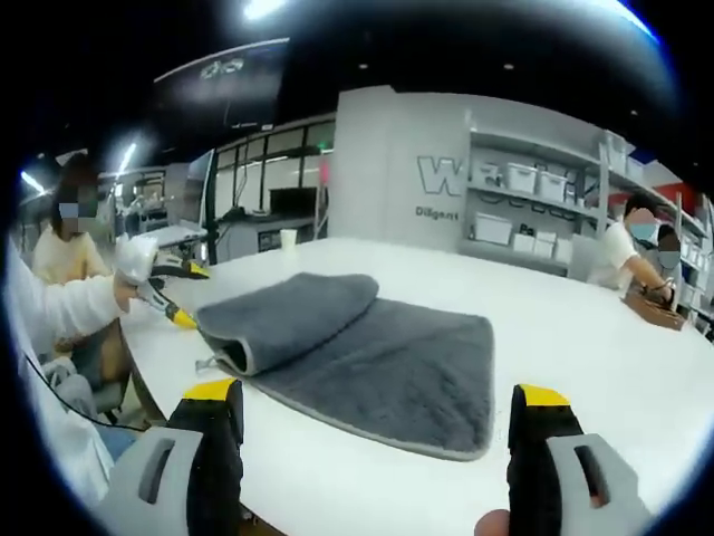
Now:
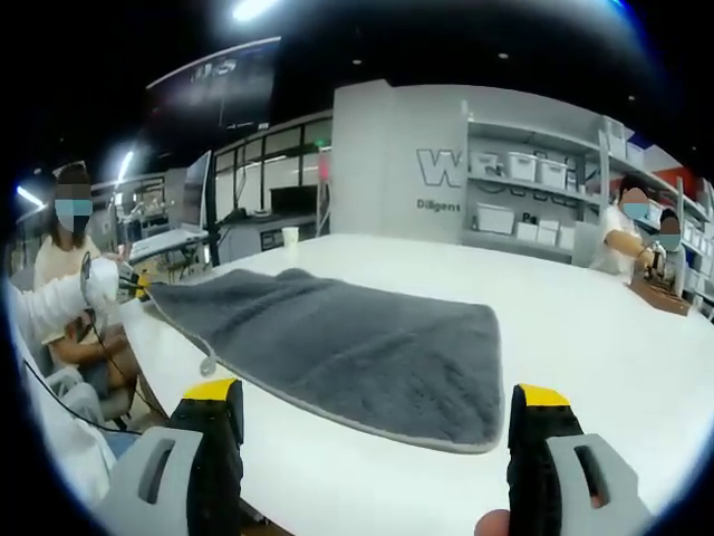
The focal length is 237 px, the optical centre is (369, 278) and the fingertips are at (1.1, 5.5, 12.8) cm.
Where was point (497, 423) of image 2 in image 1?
[486, 432]
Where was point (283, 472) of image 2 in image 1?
[279, 472]
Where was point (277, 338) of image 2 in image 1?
[275, 341]
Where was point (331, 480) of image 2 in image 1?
[326, 481]
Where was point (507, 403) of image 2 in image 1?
[498, 412]
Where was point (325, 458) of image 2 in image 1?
[319, 459]
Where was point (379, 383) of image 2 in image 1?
[374, 389]
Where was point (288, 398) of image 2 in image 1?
[285, 400]
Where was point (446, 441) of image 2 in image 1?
[437, 447]
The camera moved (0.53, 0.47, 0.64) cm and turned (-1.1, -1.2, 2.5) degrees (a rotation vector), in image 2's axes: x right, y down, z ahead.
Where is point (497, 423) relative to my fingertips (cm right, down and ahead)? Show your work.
In image 1: (486, 432)
Lens distortion: too large to triangulate
Depth: about 17.9 cm
Right of the camera: about 12.8 cm
Down from the camera: about 14.6 cm
From the fingertips = (right, down, depth) - fingertips = (12.8, 14.6, 17.9) - (1.1, 5.5, 12.8) = (11.7, 9.1, 5.1) cm
Between the fingers? no
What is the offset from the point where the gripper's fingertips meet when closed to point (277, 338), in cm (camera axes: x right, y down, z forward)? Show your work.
In image 1: (275, 341)
Lens distortion: small
Without the rotation = (275, 341) rotated by (1.1, 1.2, -2.5) degrees = (284, 340)
Shift in x = 284 - 277 = 7 px, too small to triangulate
Depth: about 32.8 cm
Right of the camera: about -13.9 cm
Down from the camera: about 9.0 cm
From the fingertips = (right, down, depth) - fingertips = (-13.9, 9.0, 32.8) - (1.1, 5.5, 12.8) = (-15.0, 3.5, 20.0) cm
Between the fingers? no
